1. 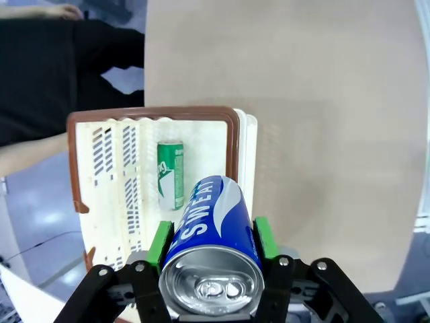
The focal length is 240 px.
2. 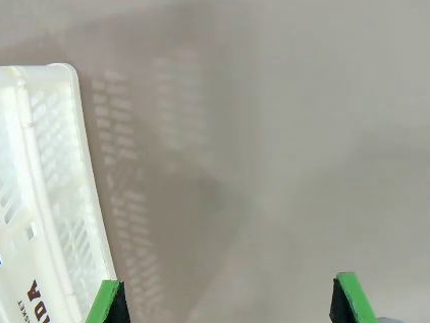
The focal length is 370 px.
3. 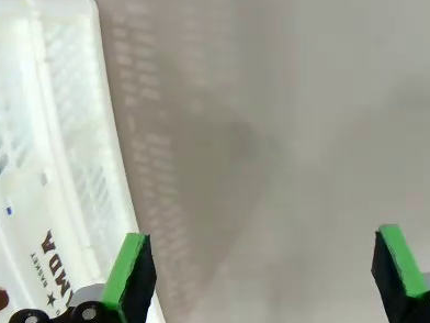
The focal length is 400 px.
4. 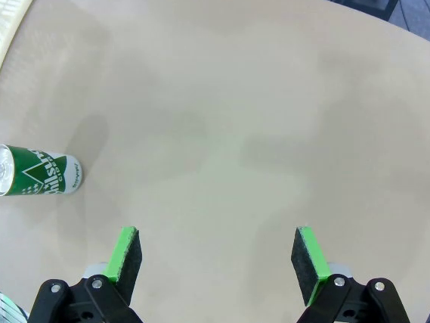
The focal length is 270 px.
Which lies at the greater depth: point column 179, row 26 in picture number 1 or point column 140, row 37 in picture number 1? point column 140, row 37 in picture number 1
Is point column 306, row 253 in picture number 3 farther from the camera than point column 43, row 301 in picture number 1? No.
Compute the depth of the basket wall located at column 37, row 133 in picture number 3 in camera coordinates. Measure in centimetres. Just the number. 23.2
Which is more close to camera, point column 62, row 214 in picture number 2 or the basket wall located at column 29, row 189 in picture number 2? basket wall located at column 29, row 189 in picture number 2
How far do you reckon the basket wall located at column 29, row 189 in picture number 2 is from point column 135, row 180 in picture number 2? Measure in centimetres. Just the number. 11.2
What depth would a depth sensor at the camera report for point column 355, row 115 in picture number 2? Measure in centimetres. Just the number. 29.5
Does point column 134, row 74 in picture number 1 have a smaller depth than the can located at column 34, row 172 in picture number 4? No.
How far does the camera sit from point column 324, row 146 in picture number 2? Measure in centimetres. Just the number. 30.4
